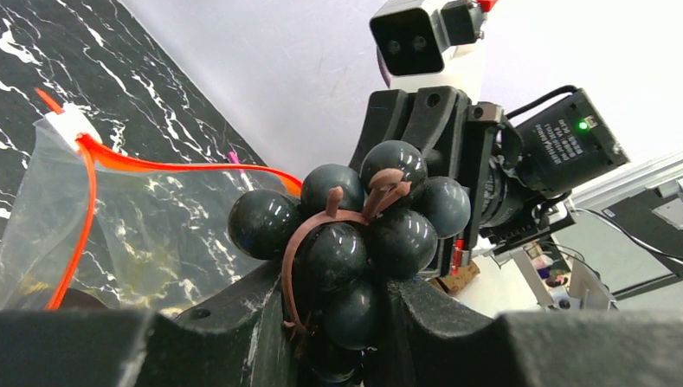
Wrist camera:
> In this picture, how far from the camera is the spot at x=326, y=93?
0.692 meters.
> What's the distance from my viewpoint to the spot at x=633, y=216?
0.732 meters.
> Between the spot at x=593, y=373 and the spot at x=344, y=350, what's the distance?
0.084 meters.
> What distance separates the spot at x=397, y=319 from the camera?
0.074 meters.
> Estimate the camera's range to the spot at x=310, y=87.
0.689 meters.
